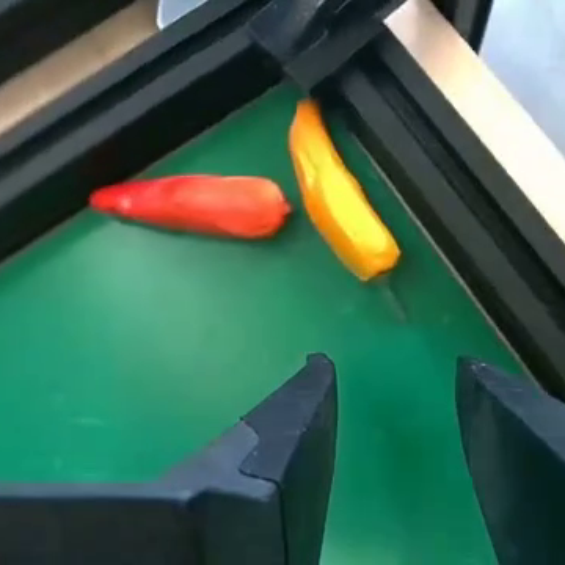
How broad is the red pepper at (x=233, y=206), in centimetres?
1.5 centimetres
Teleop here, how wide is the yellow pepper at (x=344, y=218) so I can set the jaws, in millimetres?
14 millimetres
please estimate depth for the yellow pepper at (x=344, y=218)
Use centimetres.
12.5 centimetres
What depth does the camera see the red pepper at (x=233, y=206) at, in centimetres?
13.1 centimetres
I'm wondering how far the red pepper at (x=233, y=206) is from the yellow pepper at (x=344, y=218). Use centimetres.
3.0 centimetres
